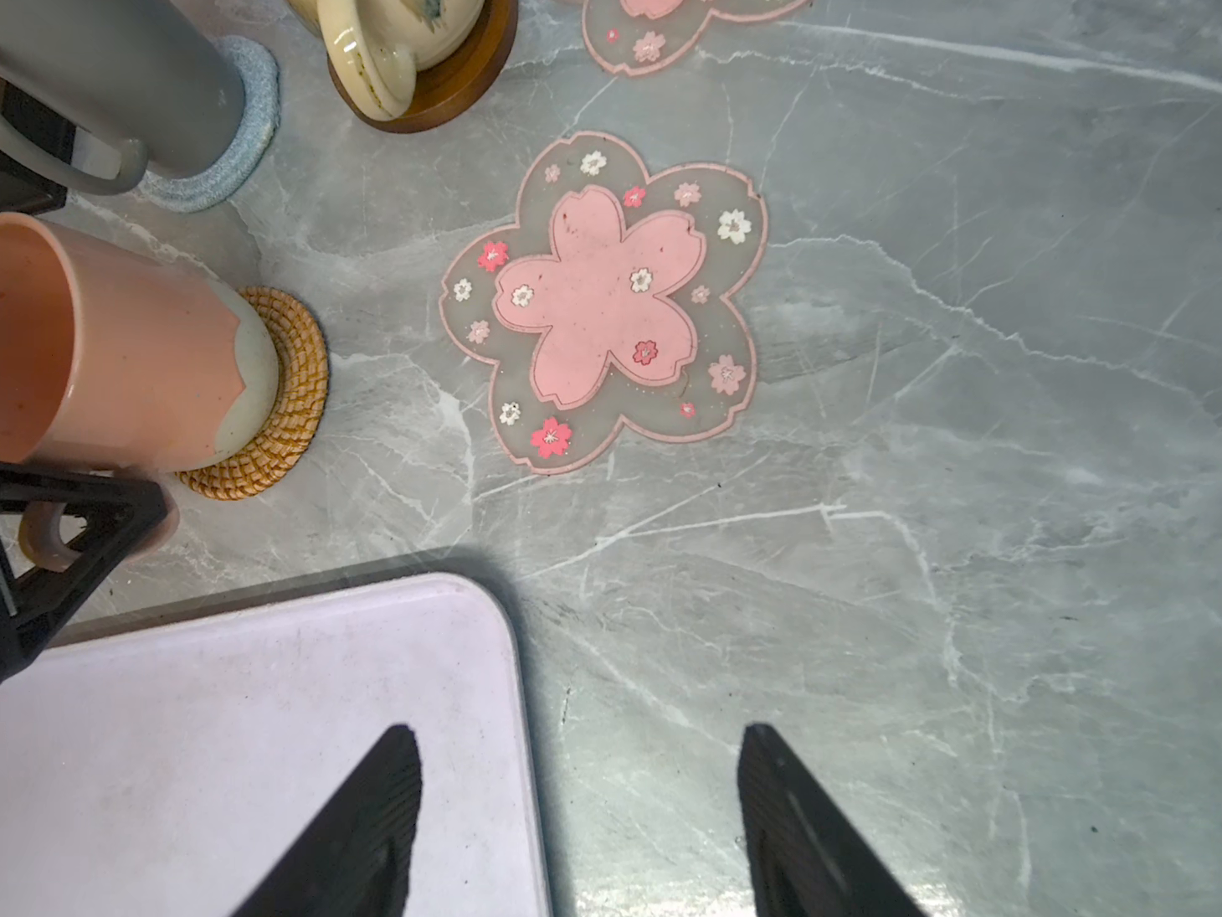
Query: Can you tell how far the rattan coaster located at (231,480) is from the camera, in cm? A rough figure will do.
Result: 28
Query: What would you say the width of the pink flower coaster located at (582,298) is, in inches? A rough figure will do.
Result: 6
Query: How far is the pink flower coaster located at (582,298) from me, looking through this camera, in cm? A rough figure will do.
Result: 26
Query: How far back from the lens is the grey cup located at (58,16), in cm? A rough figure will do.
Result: 24
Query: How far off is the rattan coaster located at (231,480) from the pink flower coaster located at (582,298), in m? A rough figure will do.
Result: 0.20
